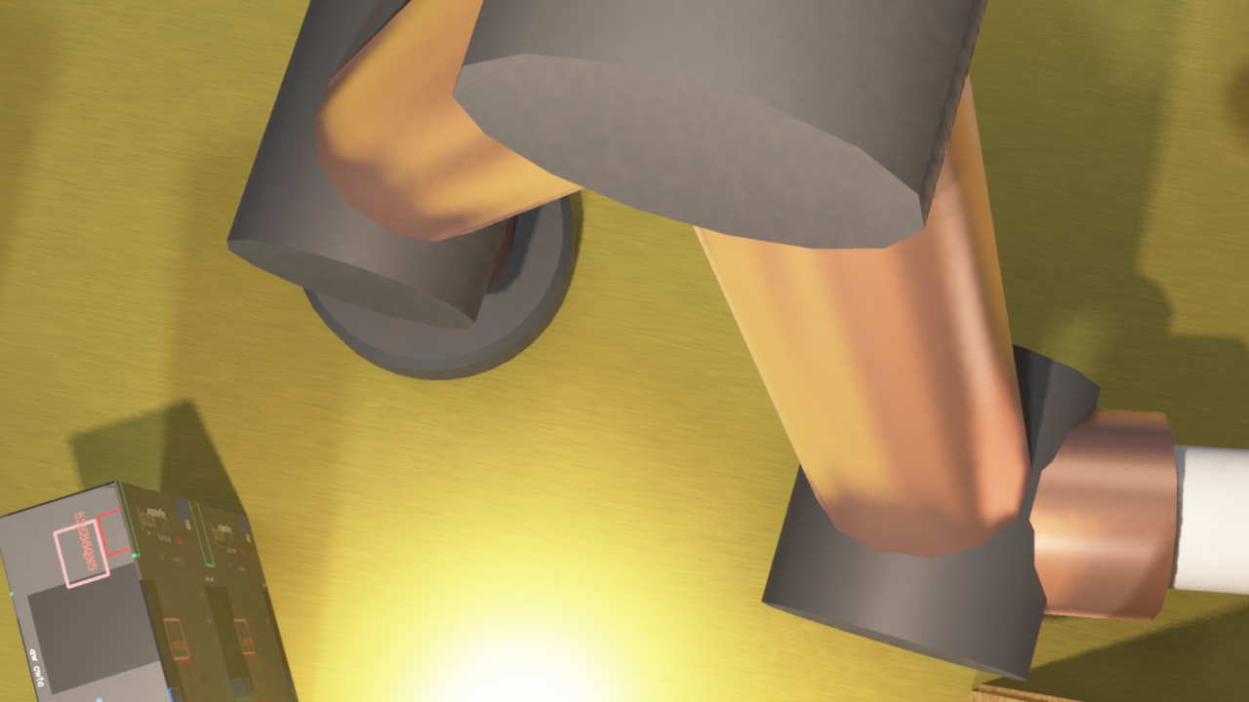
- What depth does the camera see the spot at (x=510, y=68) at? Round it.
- Depth: 0.26 m.
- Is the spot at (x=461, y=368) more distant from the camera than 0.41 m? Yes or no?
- yes
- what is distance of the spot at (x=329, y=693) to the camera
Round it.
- 0.66 m, roughly.
